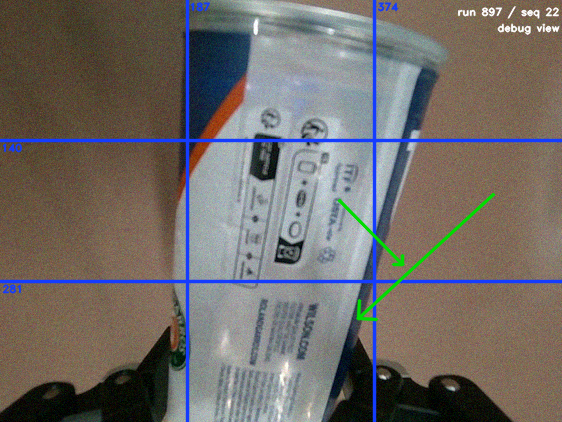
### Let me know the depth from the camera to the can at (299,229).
In this image, the depth of the can at (299,229) is roughly 9.0 cm.

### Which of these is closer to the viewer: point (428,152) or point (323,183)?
Between point (428,152) and point (323,183), the one closer to the camera is point (323,183).

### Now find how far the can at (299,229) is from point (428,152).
The 3D distance between point (428,152) and the can at (299,229) comes to 26.8 cm.

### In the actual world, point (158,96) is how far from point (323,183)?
The Euclidean distance from point (158,96) to point (323,183) measures 23.4 cm.

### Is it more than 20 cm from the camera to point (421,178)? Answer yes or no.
Yes.

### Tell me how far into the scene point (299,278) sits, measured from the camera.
Point (299,278) sits 9.5 cm from the camera.

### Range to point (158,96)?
Measured from the camera, point (158,96) is 27.4 cm away.

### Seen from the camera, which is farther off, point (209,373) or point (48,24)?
For point (209,373) versus point (48,24), the deeper object is point (48,24).

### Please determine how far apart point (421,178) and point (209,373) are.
In the real scene, point (421,178) and point (209,373) are separated by 27.6 cm, point to point.

